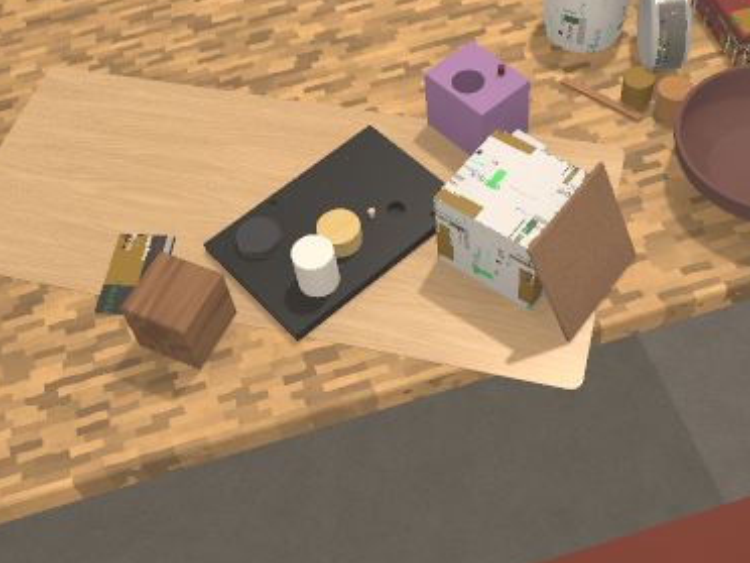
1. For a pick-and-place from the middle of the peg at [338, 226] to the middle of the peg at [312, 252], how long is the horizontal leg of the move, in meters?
0.045
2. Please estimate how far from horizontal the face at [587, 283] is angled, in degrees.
66
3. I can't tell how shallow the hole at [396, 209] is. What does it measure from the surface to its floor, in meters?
0.007
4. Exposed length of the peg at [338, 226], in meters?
0.019
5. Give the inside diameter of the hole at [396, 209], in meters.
0.017
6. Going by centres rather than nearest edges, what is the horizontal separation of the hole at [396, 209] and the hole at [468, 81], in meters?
0.119
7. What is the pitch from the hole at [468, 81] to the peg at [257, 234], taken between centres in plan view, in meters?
0.228
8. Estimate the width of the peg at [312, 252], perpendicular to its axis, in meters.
0.035
